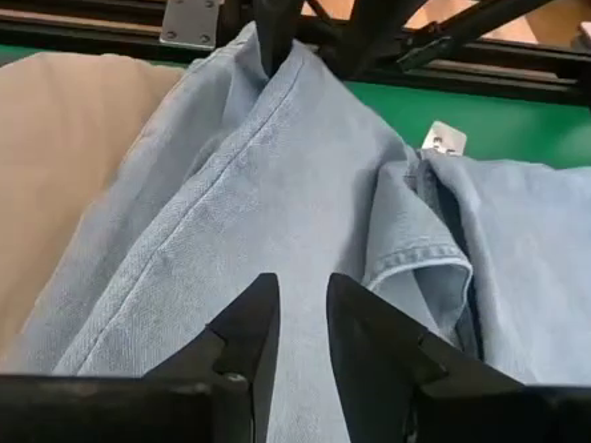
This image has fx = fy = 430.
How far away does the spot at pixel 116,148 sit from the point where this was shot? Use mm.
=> Estimated at 203 millimetres.
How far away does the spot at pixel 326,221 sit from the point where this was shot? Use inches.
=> About 9 inches from the camera.
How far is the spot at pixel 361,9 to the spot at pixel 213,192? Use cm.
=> ~11 centimetres
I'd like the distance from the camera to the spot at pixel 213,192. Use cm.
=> Somewhere near 18 centimetres.
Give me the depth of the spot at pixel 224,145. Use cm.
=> I'd estimate 19 centimetres.
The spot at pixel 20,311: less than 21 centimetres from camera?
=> Yes.
